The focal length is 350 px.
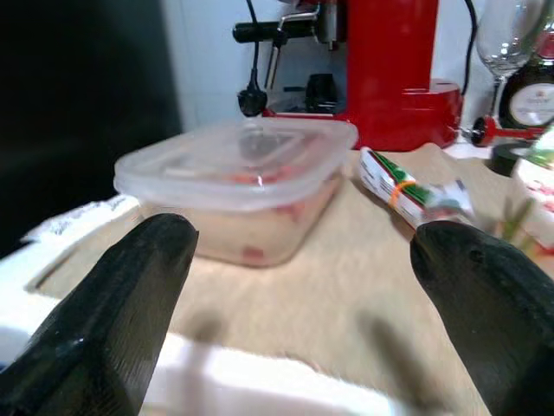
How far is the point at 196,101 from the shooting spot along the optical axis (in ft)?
2.44

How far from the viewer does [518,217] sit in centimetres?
15.9

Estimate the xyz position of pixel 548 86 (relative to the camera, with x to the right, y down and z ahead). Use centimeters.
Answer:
(35.4, -15.2, 45.0)

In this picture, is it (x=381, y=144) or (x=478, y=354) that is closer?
(x=478, y=354)

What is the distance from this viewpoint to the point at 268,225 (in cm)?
20.6

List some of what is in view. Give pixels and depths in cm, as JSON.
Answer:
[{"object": "small green-and-white packet", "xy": [410, 192], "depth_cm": 24.7}]

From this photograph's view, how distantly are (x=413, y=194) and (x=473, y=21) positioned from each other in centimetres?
35.3

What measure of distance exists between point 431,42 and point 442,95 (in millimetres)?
65

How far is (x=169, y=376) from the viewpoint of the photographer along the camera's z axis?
0.516 ft

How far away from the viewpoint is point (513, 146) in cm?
37.7

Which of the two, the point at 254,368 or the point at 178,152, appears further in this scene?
the point at 178,152

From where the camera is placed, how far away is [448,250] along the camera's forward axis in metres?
0.08

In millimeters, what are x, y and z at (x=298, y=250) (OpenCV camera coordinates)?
(15, 31, 232)

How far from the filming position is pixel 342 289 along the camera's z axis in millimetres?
195

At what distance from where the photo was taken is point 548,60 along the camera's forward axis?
0.44 m

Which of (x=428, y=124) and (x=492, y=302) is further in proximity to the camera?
(x=428, y=124)

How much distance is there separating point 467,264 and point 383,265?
0.14 metres

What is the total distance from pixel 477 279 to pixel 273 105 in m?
0.51
